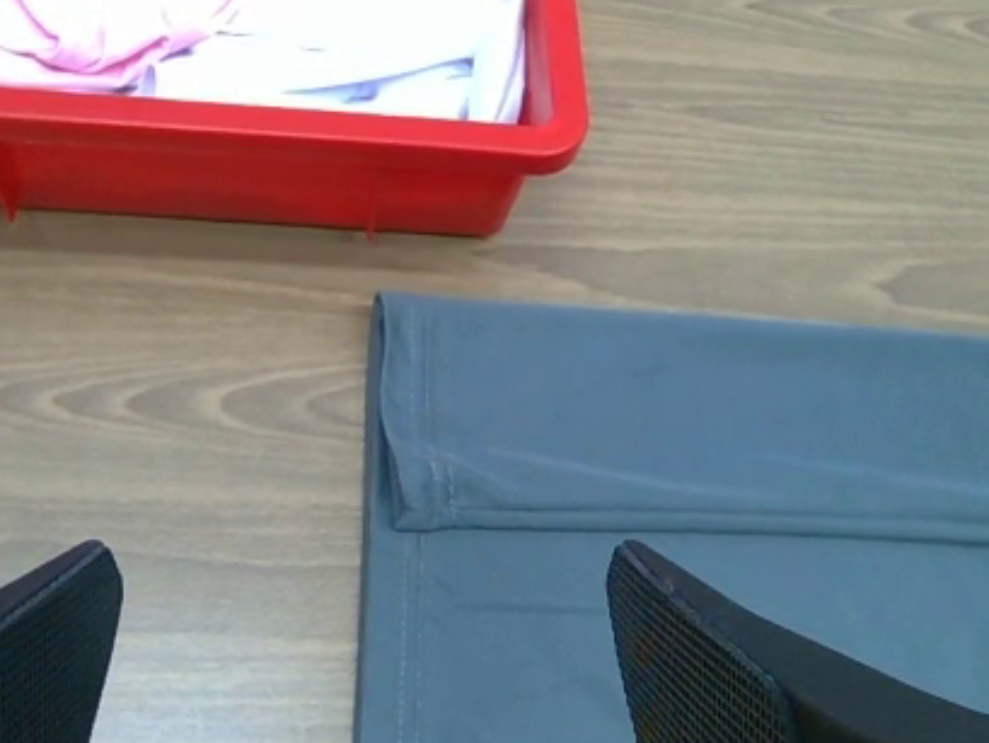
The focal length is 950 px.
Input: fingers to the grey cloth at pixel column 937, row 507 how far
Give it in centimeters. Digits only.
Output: 32.9
